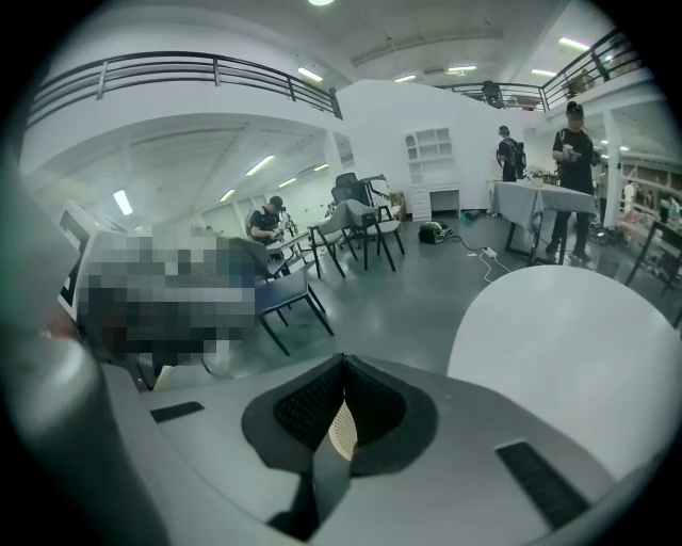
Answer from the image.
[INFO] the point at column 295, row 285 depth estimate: 1.04 m
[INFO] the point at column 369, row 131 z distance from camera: 3.20 m
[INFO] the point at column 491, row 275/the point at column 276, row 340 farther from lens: the point at column 491, row 275
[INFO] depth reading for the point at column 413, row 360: 0.82 m
